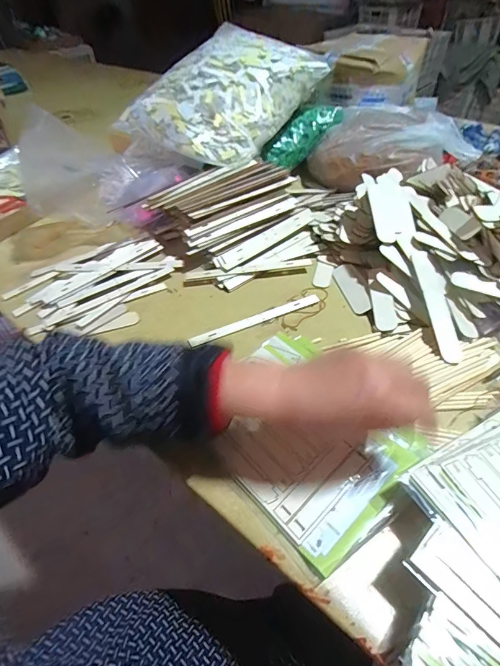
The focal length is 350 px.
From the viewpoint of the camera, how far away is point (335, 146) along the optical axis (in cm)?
69.3

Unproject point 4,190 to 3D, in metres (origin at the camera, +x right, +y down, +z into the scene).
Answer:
(-0.525, -0.306, 0.758)

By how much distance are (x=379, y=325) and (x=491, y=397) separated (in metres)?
0.150

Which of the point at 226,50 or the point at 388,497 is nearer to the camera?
the point at 388,497

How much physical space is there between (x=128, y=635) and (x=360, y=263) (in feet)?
1.863

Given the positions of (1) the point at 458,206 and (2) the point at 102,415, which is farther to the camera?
(1) the point at 458,206

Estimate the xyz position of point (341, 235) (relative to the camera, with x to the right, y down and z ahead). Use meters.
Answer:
(0.145, -0.153, 0.560)

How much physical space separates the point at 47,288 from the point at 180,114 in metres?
0.364

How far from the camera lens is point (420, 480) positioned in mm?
294

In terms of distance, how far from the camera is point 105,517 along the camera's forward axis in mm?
972

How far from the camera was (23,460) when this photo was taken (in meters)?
0.258

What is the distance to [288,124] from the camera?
2.363ft

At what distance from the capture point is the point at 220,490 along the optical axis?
343mm

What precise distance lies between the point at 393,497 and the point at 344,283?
31.2 cm

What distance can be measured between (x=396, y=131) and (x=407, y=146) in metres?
0.042

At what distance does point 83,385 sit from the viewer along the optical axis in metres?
0.288

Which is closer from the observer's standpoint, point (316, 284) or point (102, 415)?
point (102, 415)

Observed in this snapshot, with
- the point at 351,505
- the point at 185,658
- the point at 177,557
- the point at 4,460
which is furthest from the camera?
the point at 177,557

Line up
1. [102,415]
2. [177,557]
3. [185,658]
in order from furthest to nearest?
[177,557] > [185,658] > [102,415]

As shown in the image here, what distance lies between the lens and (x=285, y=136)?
0.720 meters

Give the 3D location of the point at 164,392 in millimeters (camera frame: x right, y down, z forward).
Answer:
(-69, 48, 284)

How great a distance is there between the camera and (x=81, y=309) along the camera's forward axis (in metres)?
0.507

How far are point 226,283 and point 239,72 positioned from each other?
38.4cm
